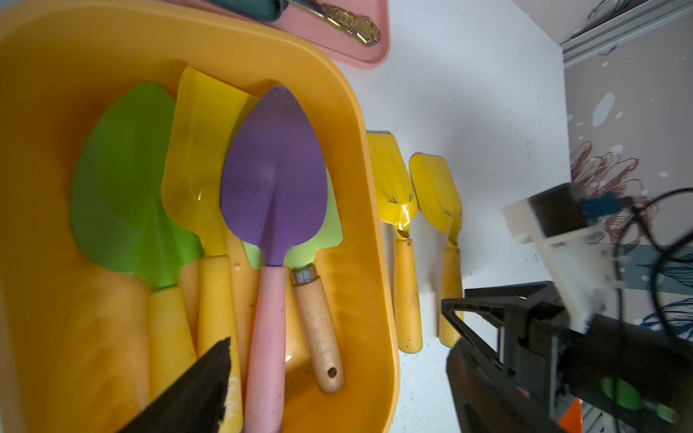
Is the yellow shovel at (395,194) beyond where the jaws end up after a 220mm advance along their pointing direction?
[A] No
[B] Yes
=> [A] No
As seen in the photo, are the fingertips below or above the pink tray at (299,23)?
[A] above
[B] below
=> [B] below
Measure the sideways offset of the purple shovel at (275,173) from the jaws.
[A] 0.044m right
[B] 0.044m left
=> [B] 0.044m left
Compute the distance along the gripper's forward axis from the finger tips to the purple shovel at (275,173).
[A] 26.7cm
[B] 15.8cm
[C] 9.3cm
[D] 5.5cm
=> [C] 9.3cm
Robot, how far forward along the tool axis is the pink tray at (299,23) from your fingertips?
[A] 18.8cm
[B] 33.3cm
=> [A] 18.8cm
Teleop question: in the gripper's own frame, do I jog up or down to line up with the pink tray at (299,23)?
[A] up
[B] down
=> [A] up
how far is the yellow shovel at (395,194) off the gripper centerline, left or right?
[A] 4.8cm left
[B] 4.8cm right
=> [B] 4.8cm right
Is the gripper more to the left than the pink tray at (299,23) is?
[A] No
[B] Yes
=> [A] No
